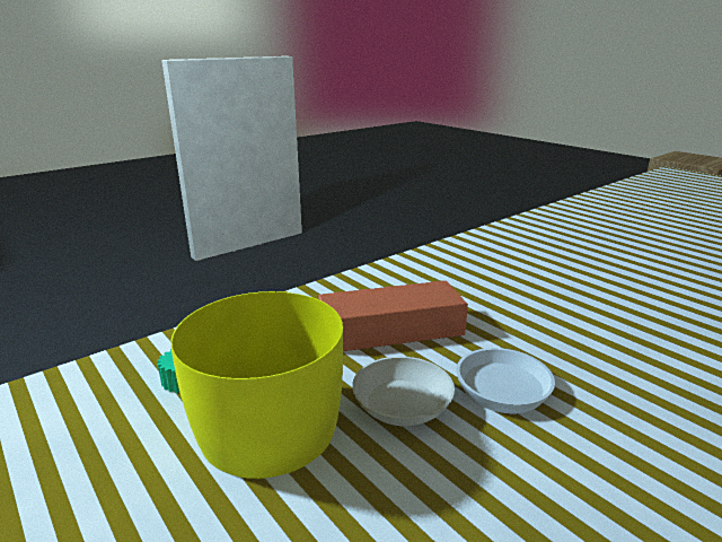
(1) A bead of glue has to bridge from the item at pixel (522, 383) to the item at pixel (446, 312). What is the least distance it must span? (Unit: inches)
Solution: ~1.9 inches.
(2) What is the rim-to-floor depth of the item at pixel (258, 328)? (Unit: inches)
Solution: ~3.5 inches.
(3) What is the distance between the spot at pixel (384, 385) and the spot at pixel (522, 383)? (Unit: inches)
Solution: ~4.9 inches.
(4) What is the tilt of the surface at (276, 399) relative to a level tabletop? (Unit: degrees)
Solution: ~89 degrees.
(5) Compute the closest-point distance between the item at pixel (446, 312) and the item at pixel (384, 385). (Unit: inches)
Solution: ~2.0 inches.
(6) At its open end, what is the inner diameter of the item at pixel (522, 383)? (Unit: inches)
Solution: ~3.1 inches.
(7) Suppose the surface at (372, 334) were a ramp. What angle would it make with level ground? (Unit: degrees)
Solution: ~90 degrees.
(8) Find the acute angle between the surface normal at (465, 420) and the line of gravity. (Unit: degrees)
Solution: ~0 degrees.
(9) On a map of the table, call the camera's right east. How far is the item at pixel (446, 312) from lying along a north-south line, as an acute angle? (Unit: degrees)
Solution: ~77 degrees.
